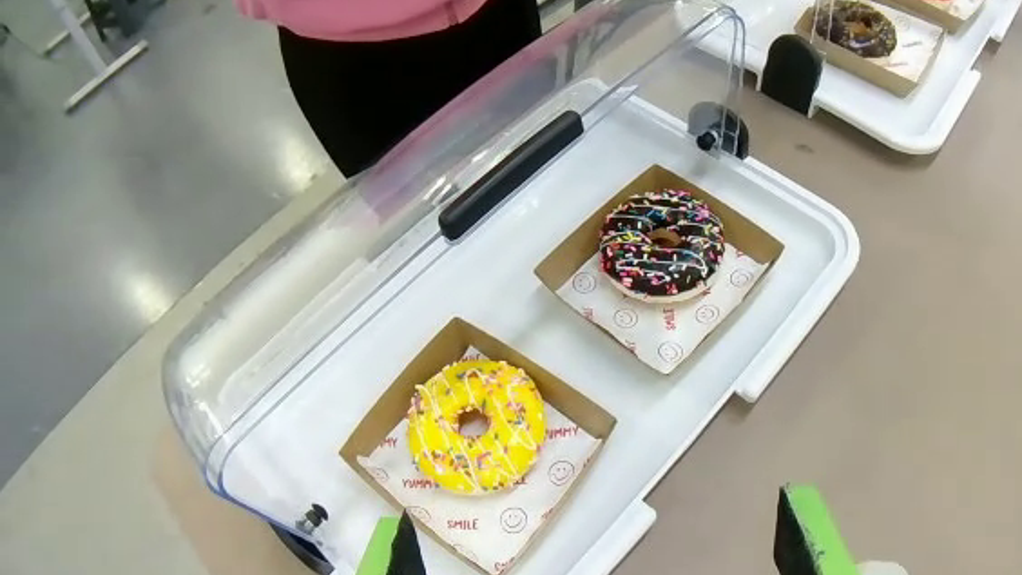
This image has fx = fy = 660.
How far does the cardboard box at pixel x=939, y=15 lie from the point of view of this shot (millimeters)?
~626 millimeters.
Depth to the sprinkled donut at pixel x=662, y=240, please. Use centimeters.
~48.0 centimeters.
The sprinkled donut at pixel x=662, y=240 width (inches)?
~3.6 inches.
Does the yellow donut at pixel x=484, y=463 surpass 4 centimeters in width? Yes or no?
Yes.
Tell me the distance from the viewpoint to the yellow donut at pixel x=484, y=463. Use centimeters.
~40.6 centimeters.
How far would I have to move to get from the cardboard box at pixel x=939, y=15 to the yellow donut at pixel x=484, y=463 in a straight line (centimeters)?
~68.6 centimeters.
